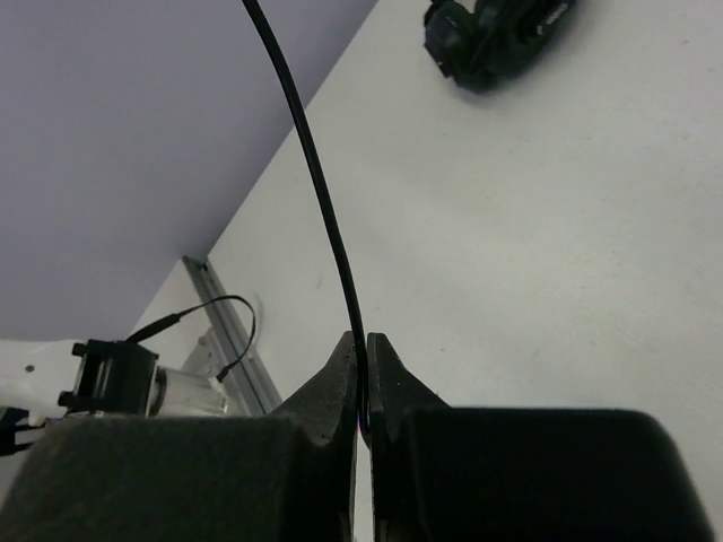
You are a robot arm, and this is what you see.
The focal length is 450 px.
[request] How far off is the surface at (183,131) from whoever took this picture?
(A) 0.17 metres
(B) 0.33 metres
(C) 0.64 metres
[reply] C
[request] Estimate the camera's range to the surface at (5,342).
(A) 0.39 metres
(B) 0.23 metres
[reply] A
[request] What's the camera depth reading for the surface at (147,352)?
(A) 1.62 metres
(B) 0.86 metres
(C) 0.45 metres
[reply] C
[request] Quick one: depth of the surface at (329,418)?
(A) 0.08 metres
(B) 0.02 metres
(C) 0.04 metres
[reply] A
